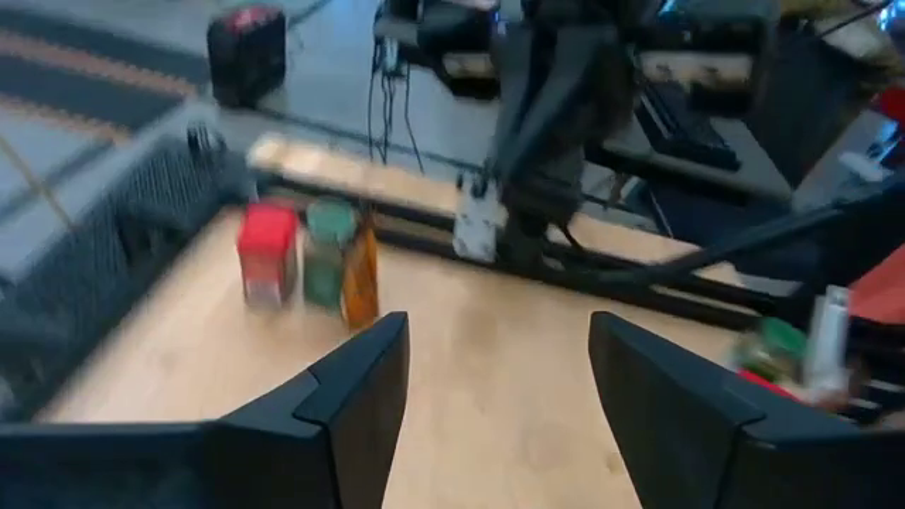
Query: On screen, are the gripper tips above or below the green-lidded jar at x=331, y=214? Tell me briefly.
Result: The gripper tips appear below the green-lidded jar at x=331, y=214 in the image.
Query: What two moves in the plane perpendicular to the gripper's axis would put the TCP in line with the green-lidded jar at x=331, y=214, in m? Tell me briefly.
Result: It's 0.126 meters left and 0.049 meters down.
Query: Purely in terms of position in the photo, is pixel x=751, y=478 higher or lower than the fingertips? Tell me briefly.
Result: Pixel x=751, y=478 is lower in the photo.
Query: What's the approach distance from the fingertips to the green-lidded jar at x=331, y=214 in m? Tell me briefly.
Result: 0.312 meters in the pointing direction.
